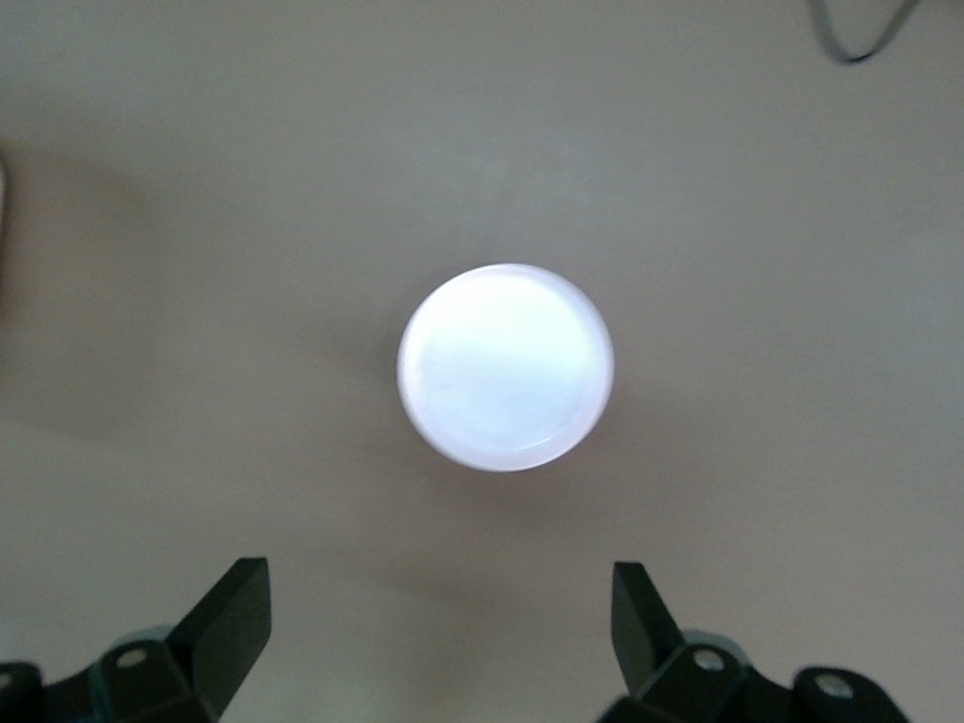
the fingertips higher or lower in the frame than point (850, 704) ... higher
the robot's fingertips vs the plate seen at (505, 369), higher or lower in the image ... lower
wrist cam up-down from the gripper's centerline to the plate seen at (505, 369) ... 1 cm up
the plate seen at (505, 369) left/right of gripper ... right
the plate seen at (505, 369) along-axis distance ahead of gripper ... 37 cm
